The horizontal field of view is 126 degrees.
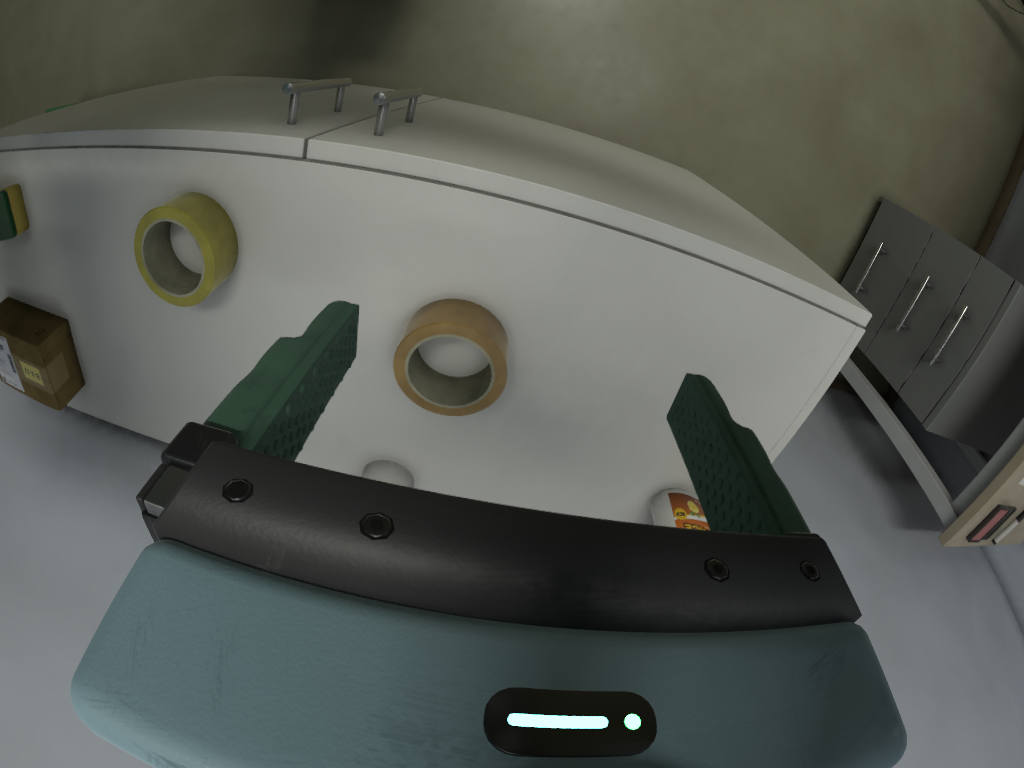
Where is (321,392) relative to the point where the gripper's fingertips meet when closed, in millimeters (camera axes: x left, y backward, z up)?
(55, 34, -9)

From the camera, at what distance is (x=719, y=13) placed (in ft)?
2.587

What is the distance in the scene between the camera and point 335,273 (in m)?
0.403

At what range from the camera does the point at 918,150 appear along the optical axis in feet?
2.962

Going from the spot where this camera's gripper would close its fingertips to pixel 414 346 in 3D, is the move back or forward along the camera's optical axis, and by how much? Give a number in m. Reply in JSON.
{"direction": "forward", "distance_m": 0.244}

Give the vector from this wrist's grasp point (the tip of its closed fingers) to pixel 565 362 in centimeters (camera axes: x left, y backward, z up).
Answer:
(-4.9, -30.6, 1.5)

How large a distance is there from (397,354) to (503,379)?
9.7 centimetres

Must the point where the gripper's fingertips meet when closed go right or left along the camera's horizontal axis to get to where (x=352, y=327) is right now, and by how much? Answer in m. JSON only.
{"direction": "left", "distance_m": 0.053}

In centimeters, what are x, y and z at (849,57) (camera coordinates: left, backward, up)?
(-90.4, -79.0, 87.5)

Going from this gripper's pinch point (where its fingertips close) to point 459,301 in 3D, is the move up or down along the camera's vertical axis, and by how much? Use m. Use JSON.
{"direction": "up", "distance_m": 0.068}

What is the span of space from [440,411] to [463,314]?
100 mm

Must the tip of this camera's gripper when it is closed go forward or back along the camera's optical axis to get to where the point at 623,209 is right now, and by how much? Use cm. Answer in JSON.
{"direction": "forward", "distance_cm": 21.3}

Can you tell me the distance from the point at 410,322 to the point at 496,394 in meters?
0.103

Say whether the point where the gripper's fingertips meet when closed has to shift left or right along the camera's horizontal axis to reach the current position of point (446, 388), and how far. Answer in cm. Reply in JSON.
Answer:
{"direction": "left", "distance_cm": 6.8}

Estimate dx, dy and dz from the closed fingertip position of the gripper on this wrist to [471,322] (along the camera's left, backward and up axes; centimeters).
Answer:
(3.8, -23.9, 4.5)

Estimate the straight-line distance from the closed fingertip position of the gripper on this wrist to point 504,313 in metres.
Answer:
0.281

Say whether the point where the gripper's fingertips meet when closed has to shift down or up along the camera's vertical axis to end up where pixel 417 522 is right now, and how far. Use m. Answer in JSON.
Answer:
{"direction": "down", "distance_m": 0.026}

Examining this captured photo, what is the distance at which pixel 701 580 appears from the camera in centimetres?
6.0

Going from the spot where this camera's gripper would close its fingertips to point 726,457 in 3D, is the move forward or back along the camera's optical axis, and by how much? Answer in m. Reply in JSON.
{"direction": "back", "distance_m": 0.036}

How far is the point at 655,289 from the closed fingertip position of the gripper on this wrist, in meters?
0.296
